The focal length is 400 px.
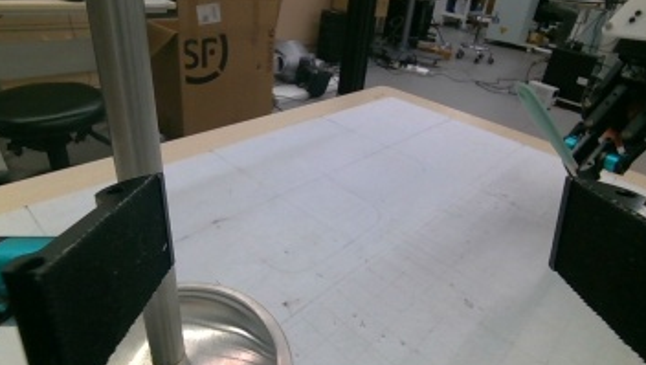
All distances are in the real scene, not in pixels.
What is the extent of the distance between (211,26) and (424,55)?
269.4 cm

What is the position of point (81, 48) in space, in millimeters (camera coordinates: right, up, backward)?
(-1122, 623, -1813)

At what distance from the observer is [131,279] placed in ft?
0.239

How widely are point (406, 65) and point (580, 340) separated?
142.20 inches

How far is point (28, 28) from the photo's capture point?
1.921m

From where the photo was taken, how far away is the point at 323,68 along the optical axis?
8.720 ft

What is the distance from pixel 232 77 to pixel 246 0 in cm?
34.8

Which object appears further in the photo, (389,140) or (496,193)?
(389,140)

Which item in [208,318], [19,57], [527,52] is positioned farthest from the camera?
[527,52]

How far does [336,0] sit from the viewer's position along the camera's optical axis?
11.174 feet

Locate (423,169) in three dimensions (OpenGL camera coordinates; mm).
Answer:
(132, 17, -528)

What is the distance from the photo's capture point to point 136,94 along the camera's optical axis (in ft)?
0.509

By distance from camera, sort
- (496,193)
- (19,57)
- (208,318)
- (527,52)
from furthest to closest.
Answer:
(527,52)
(19,57)
(496,193)
(208,318)

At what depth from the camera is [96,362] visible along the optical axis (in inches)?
2.45

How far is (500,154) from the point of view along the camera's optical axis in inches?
23.58

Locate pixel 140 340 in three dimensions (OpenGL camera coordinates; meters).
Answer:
(-0.114, -0.099, -0.250)

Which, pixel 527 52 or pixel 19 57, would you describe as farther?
pixel 527 52

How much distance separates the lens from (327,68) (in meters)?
2.708

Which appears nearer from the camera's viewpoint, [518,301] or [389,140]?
[518,301]

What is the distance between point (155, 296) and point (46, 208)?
0.246 m

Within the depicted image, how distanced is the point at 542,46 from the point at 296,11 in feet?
8.792

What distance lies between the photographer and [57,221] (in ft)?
1.186

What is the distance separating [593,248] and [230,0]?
6.046 feet
